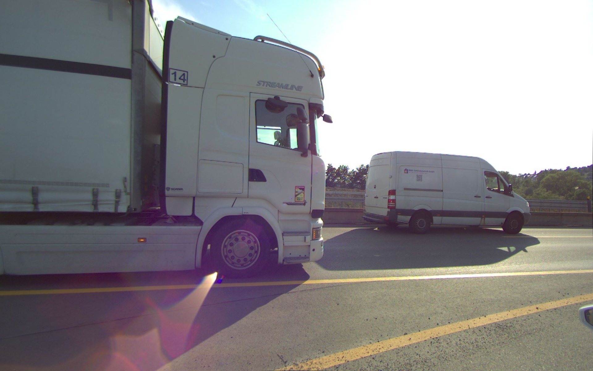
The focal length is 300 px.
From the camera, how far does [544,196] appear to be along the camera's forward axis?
25.7m

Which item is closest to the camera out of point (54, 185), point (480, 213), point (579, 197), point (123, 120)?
point (54, 185)

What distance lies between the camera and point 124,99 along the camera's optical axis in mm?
4607

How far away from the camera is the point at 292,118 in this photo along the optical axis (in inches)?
194

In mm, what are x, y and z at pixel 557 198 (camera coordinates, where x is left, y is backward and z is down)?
(-21916, -25796, 842)

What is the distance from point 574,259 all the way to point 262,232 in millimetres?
6773

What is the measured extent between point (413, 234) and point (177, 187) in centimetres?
725

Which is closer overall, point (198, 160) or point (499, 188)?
point (198, 160)

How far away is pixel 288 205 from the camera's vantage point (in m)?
4.86

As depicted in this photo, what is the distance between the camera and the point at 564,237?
9.54m

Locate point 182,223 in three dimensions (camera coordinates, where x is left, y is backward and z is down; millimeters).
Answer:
(1750, -4556, 522)

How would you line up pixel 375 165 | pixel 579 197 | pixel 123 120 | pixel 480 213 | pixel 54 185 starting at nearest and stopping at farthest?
pixel 54 185, pixel 123 120, pixel 375 165, pixel 480 213, pixel 579 197

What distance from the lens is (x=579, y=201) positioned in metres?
26.2

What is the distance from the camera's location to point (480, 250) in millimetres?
7194

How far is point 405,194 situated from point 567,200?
2567 cm

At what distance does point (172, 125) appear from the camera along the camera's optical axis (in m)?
4.38

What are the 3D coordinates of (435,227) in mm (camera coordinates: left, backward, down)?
(-4962, -11000, 1383)

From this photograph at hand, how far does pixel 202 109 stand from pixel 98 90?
1.33 meters

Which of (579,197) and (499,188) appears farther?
(579,197)

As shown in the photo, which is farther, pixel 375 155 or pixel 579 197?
pixel 579 197

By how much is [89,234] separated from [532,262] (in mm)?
7866

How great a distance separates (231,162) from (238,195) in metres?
0.51

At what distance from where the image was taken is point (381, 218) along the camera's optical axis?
951 centimetres
